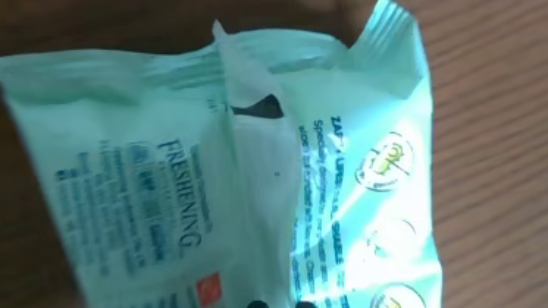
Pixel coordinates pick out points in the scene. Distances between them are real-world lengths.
Pixel (105, 282) lies at a distance from pixel (291, 13) of about 7.1 centimetres.
Pixel (544, 99) lies at a distance from pixel (127, 225) of about 11.7 centimetres.
Checking pixel (353, 267) against pixel (544, 99), the one with less depth is pixel (353, 267).
The image puts pixel (291, 13) at a depth of 11.1 centimetres.
The depth of pixel (41, 116) is 8.7 centimetres.
Measured point to point, pixel (41, 116) and pixel (332, 104) are 5.4 centimetres apart.
